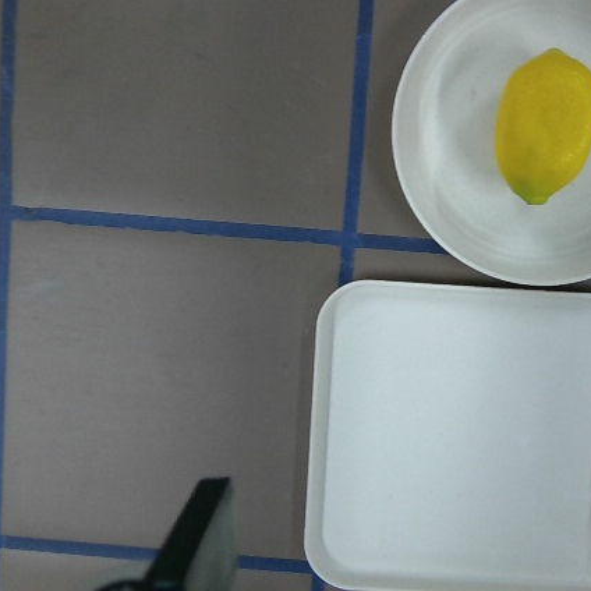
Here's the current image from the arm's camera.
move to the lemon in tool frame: 3.4 in right; 4.5 in up; 9.1 in forward
